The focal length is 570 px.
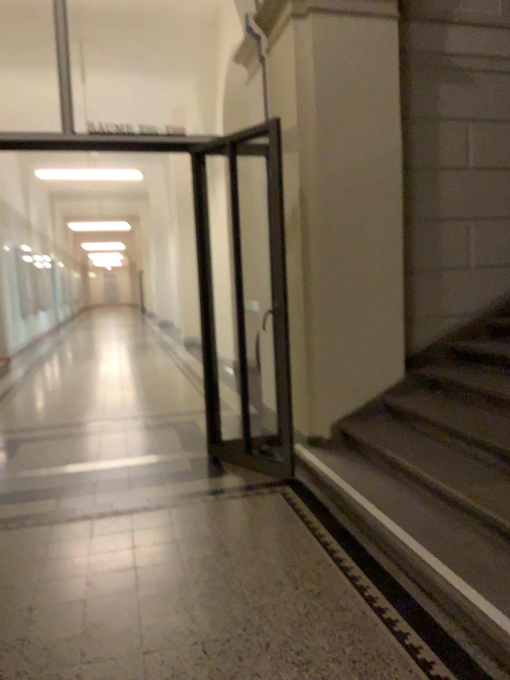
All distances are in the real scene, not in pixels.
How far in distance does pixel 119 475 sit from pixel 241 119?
295 cm

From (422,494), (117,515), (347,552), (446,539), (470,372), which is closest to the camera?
(446,539)

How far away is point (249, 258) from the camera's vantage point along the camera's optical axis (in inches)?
187

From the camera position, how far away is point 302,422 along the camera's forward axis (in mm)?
3965

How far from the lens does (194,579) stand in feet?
7.68

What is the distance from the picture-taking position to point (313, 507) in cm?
302

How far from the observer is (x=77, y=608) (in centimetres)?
216

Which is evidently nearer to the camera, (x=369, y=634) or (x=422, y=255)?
(x=369, y=634)

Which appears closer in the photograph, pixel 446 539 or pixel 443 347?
pixel 446 539

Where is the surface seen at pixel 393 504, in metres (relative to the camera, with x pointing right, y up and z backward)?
(0.63, -0.77, -2.64)

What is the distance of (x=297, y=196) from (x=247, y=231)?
117cm

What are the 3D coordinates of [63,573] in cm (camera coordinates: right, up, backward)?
(-81, -100, -243)

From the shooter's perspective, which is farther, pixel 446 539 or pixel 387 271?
pixel 387 271

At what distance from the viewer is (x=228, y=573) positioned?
2.37 meters

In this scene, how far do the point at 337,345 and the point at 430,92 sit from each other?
191 cm

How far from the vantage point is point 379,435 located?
10.8 feet

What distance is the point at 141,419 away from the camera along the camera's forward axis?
4.95m

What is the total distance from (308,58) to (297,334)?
1.71 meters

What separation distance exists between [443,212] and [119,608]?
327cm

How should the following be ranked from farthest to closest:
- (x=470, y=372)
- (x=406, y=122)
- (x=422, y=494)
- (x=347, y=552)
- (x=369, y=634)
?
(x=406, y=122) → (x=470, y=372) → (x=422, y=494) → (x=347, y=552) → (x=369, y=634)

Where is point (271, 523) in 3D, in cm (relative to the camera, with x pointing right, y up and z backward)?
(7, -92, -284)

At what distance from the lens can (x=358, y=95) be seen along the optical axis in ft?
11.5

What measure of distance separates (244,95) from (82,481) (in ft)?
10.2
